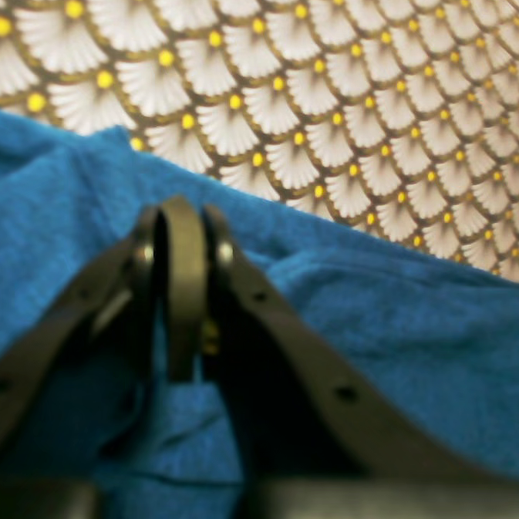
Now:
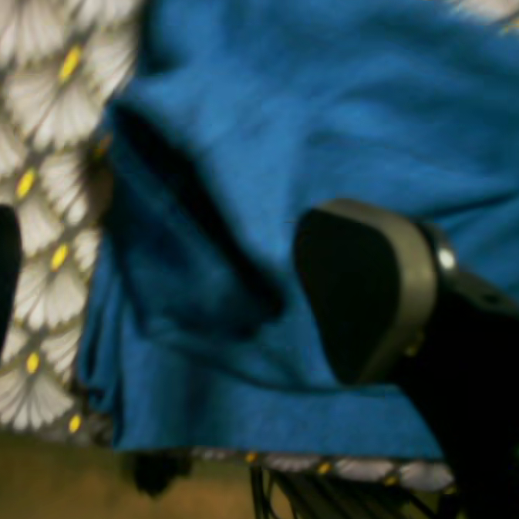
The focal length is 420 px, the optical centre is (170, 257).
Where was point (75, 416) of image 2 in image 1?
out of view
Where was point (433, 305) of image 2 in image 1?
on the gripper
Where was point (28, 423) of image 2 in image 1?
out of view
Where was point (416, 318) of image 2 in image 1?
on the gripper
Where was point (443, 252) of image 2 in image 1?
on the gripper
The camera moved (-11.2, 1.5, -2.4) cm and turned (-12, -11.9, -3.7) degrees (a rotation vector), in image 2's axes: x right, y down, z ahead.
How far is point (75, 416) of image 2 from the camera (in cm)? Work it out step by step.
Same point in image 1: out of view, so can't triangulate
Depth ≈ 15.9 cm
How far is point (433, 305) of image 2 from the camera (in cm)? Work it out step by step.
Same point in image 1: it moves with the camera, so can't triangulate
Depth ≈ 6.9 cm
